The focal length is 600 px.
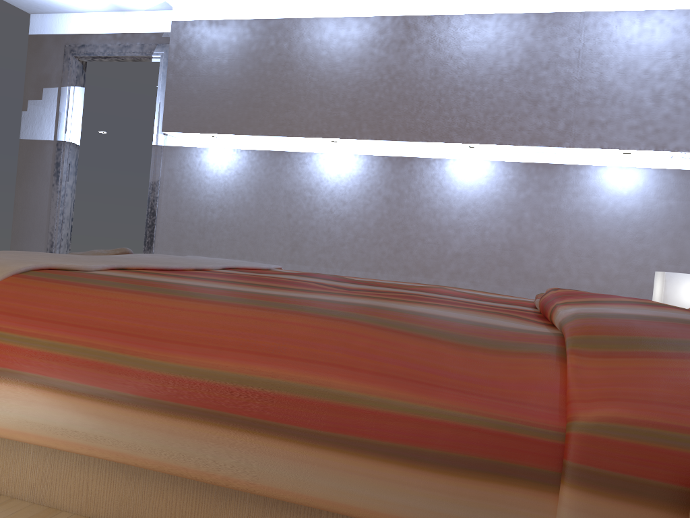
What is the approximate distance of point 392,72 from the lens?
157 inches

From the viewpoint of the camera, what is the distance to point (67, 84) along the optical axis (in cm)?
500

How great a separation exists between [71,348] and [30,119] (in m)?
4.64

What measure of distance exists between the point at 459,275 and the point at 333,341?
3031mm

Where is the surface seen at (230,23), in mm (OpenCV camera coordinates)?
(-834, -1704, 4337)

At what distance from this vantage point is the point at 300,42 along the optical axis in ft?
13.7

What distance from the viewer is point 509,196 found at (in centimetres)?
398

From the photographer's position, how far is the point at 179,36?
4.46 metres

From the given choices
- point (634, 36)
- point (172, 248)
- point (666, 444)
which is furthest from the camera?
point (172, 248)

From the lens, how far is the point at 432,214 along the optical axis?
4.12 meters

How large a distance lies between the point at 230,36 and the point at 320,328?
12.1ft

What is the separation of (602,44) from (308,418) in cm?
341

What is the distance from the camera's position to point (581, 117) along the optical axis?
3646 mm

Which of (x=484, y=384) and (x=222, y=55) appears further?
(x=222, y=55)

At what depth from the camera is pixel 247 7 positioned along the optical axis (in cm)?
430

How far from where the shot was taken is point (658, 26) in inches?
139

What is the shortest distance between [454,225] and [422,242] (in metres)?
0.24

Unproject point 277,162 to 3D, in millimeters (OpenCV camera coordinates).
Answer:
(-505, -721, 4457)

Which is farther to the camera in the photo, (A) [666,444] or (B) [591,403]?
(B) [591,403]

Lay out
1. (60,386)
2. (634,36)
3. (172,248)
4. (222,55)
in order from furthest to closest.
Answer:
(172,248) > (222,55) > (634,36) > (60,386)

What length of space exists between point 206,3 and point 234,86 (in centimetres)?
68

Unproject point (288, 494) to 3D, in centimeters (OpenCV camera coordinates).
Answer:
(-10, 42, 108)

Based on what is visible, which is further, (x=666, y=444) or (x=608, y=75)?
(x=608, y=75)
